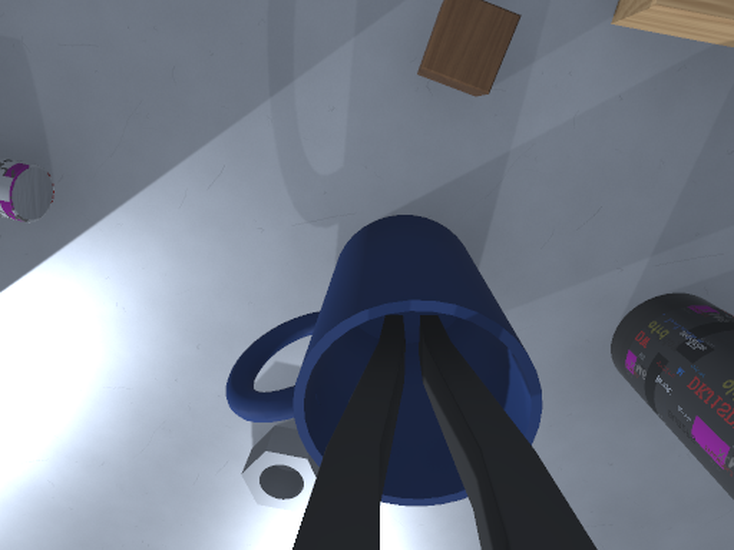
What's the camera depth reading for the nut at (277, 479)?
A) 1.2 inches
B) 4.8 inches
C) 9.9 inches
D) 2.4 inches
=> C) 9.9 inches
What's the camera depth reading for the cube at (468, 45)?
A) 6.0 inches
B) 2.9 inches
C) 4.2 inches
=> A) 6.0 inches
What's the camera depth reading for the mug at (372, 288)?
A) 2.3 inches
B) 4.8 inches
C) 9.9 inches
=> B) 4.8 inches
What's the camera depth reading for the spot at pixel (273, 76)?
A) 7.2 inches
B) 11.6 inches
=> A) 7.2 inches
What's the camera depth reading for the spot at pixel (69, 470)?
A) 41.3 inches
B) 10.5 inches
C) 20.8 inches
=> B) 10.5 inches
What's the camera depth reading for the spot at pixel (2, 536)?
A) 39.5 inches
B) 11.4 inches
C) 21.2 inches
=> B) 11.4 inches
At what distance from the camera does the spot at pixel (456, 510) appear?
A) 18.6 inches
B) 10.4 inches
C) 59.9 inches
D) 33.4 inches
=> B) 10.4 inches
